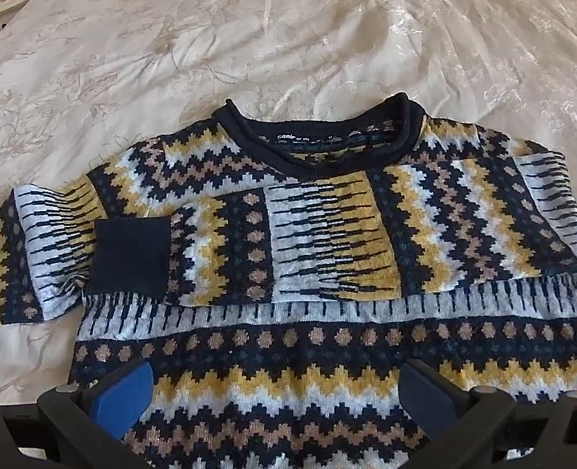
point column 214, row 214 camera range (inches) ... 13
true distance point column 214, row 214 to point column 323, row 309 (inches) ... 5
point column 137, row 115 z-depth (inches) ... 17
